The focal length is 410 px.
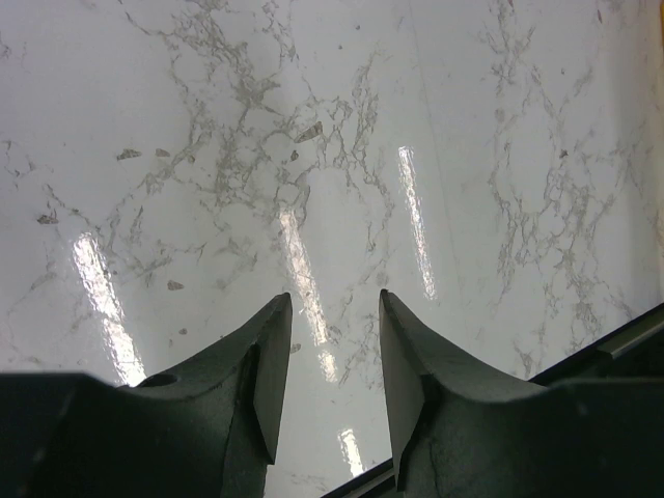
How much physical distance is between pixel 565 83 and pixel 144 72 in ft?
1.297

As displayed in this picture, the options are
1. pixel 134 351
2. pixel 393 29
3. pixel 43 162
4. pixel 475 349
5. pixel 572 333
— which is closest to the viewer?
pixel 43 162

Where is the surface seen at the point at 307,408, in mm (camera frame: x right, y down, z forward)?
(-25, 130, 335)

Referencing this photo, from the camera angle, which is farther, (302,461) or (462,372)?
(302,461)

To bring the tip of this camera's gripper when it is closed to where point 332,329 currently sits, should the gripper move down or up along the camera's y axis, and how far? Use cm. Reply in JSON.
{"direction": "down", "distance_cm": 4.6}

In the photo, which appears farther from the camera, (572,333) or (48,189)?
(572,333)

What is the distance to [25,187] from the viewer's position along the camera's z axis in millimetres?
240

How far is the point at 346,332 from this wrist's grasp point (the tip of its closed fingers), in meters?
0.198

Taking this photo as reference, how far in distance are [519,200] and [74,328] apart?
0.393 m

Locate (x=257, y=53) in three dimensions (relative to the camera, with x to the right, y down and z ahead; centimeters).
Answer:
(-5.7, -14.0, 28.6)

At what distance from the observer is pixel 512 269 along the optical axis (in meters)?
0.412

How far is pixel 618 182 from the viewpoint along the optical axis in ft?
1.531

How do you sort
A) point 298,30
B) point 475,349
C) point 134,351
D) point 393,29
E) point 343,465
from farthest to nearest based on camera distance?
point 475,349, point 343,465, point 393,29, point 298,30, point 134,351

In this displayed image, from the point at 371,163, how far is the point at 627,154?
339mm

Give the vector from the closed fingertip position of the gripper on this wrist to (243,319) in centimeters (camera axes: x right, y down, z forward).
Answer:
(-6.9, 3.3, 15.5)

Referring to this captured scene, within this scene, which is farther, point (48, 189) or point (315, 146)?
point (315, 146)

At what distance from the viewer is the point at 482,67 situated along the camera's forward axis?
0.369m

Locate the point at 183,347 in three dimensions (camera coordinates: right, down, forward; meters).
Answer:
(-0.110, 0.069, 0.288)

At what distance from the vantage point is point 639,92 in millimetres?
464

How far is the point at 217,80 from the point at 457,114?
208 millimetres

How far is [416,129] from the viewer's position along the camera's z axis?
1.138ft

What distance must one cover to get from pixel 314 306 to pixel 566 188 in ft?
1.000

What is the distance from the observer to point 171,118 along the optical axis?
0.882 ft

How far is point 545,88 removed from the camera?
40.2 centimetres

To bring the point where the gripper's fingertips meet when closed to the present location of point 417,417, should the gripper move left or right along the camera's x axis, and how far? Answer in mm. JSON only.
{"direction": "right", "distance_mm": 17}

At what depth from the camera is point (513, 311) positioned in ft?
1.375

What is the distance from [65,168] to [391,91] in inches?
9.53
